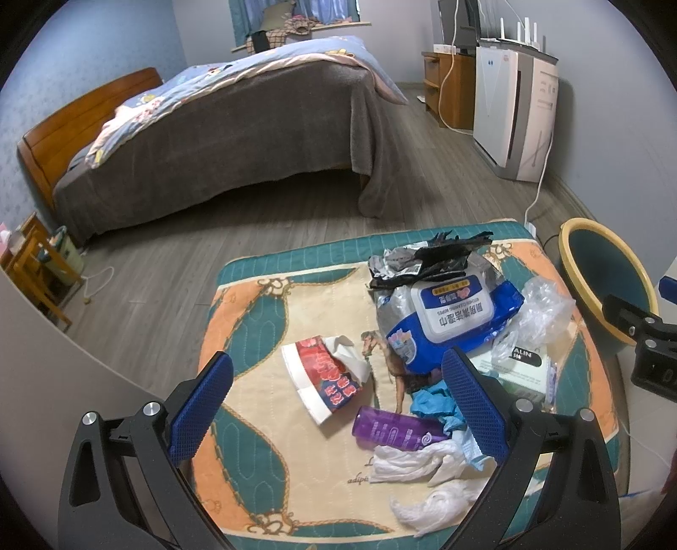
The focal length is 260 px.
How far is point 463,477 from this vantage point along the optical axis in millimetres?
171

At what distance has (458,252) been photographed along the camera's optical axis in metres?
0.252

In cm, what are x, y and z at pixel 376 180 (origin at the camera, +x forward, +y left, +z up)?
(73.1, -11.1, 29.4)

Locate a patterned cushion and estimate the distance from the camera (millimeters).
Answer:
(253,423), 235 millimeters

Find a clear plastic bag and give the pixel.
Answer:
(541, 308)

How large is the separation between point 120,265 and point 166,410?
1.229 metres

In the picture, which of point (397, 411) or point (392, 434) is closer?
point (392, 434)

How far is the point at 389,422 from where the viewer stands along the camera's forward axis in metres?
0.199

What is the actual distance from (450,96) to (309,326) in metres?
1.544

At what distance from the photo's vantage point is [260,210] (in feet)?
2.973

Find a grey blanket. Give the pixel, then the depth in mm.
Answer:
(220,126), 649 mm

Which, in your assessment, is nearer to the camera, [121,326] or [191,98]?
[191,98]

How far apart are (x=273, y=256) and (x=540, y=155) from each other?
1.111 metres

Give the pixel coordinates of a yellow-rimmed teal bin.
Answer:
[605,275]

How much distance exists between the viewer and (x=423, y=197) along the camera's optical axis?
2.735 ft

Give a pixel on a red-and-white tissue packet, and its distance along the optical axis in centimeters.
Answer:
(326,376), 24.8 centimeters

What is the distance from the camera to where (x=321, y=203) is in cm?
87.4

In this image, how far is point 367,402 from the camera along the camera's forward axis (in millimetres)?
242

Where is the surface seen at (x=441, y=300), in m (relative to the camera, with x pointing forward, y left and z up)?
(0.235, -0.098, -0.020)

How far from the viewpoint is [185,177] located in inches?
30.64

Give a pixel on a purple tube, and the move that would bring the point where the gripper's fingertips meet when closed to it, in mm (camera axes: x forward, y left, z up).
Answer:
[393,431], offset (63, -47, -95)

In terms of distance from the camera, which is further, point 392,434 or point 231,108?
point 231,108

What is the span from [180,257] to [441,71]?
1605 mm
